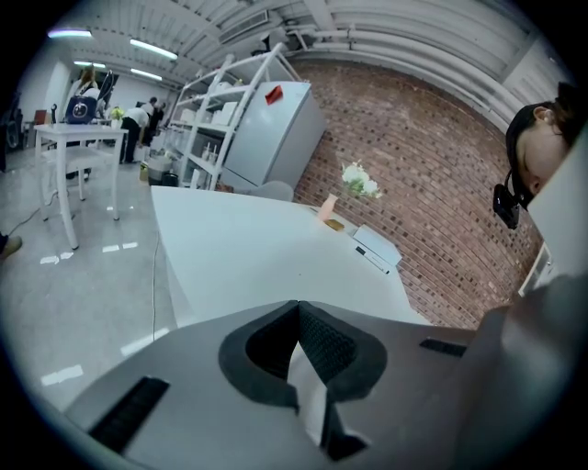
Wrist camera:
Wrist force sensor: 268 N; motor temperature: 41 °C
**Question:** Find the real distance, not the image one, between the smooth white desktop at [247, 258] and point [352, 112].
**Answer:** 172.8 cm

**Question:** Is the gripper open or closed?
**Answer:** The gripper looks closed, with its two jaws meeting at the tip.

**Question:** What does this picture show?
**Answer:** A fisheye view from a gripper shows a white table with a vase of flowers near a brick wall, in a bright room with shelves, a tall pale cabinet or refrigerator, and several people.

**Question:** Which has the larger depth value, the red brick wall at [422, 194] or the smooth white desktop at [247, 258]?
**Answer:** the red brick wall

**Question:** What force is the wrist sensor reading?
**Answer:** 268 N

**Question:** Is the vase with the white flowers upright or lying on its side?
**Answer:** The vase is upright, though it looks tilted in this view.

